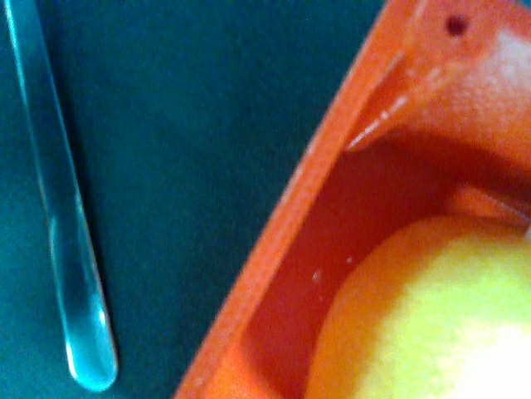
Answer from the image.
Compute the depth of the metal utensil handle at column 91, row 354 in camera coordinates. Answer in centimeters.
13.7
